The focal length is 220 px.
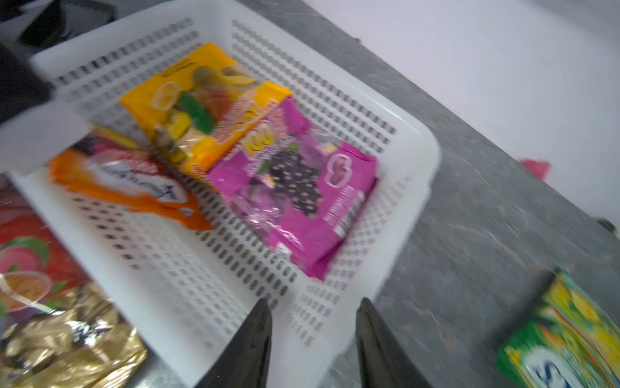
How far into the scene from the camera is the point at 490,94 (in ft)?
1.107

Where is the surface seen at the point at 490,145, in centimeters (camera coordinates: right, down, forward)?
(30.5, -6.9, 36.8)

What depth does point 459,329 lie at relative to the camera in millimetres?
245

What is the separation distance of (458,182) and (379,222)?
203 millimetres

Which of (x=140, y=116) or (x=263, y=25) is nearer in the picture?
(x=140, y=116)

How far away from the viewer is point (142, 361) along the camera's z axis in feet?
0.628

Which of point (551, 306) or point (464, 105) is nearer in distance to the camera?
point (551, 306)

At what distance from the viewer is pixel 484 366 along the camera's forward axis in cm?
23.4

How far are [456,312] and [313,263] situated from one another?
192 millimetres

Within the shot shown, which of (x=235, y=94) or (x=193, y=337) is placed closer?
(x=193, y=337)

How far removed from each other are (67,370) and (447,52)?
22.50 inches

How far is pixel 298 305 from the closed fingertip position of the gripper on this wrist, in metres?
0.134

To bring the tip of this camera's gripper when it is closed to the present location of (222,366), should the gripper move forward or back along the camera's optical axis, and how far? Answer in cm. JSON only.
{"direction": "back", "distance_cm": 3.5}

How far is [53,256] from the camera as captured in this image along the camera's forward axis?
192 millimetres

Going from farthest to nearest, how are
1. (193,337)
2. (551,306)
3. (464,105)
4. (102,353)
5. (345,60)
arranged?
1. (345,60)
2. (464,105)
3. (551,306)
4. (102,353)
5. (193,337)

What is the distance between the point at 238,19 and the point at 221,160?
0.176m

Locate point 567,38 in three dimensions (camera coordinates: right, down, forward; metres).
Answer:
(0.308, -0.168, 0.259)

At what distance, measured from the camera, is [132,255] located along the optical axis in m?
0.161

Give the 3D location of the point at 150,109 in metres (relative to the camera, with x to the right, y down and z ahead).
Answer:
(-0.167, -0.077, 0.225)

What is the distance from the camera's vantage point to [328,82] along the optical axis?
9.64 inches

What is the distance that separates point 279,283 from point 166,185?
5.92 inches

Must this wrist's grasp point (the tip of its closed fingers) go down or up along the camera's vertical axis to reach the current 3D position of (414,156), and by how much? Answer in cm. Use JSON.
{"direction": "up", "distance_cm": 8.1}

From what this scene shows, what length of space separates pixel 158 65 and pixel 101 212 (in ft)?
0.537

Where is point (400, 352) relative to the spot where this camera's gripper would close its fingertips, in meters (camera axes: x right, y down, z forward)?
(0.026, -0.005, -0.030)

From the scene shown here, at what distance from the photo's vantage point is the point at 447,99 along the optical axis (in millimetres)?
384

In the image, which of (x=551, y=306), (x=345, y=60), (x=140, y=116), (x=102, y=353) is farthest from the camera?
(x=345, y=60)

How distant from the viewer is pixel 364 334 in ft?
0.267
